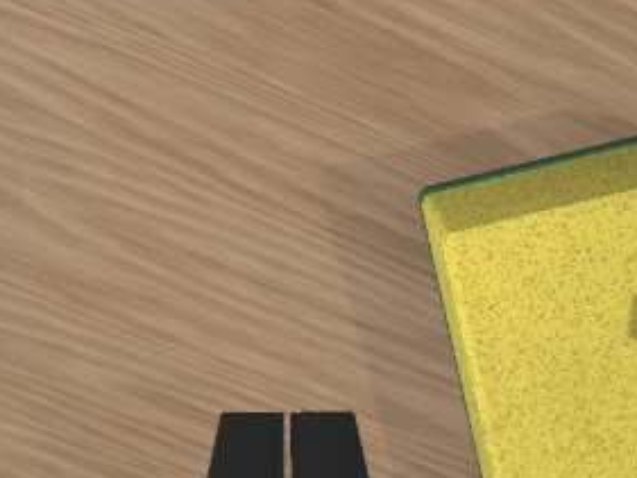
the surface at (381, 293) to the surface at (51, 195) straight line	0.10 meters
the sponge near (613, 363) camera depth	0.20 meters
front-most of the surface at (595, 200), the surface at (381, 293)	the surface at (595, 200)
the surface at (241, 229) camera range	0.22 meters
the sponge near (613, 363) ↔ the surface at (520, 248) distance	0.04 meters
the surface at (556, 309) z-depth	0.19 meters
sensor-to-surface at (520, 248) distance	0.18 meters
